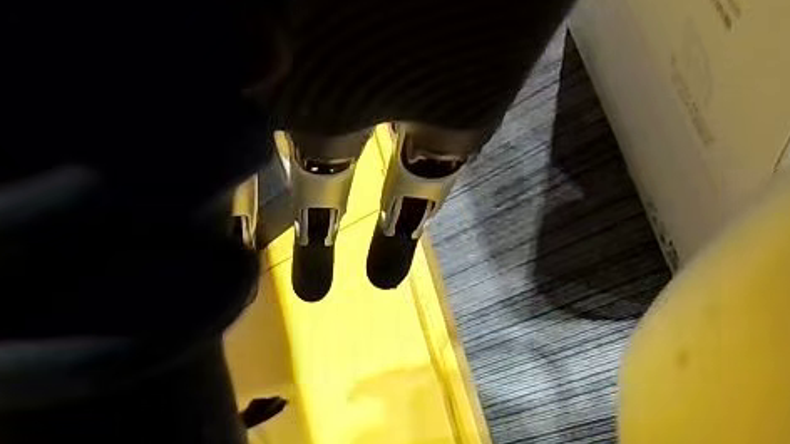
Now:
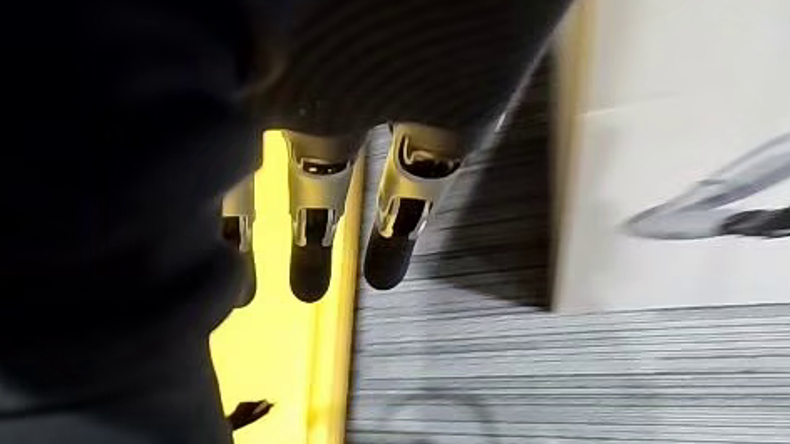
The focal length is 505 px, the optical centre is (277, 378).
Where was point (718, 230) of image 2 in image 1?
out of view
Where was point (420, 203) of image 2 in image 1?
on the gripper
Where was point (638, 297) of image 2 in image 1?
hidden
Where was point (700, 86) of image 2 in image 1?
out of view
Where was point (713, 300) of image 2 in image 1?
out of view
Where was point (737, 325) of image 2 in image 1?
out of view
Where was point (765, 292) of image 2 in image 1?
out of view
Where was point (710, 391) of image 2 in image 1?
out of view
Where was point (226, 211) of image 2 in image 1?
on the gripper
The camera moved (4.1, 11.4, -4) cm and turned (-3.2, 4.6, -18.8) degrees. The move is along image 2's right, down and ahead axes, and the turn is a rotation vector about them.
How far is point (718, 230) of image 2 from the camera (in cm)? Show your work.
Match in image 1: out of view, so can't triangulate
Estimated depth ~ 35.4 cm
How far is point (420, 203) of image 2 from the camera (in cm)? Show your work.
Match in image 1: it moves with the camera, so can't triangulate
Estimated depth ~ 13.1 cm
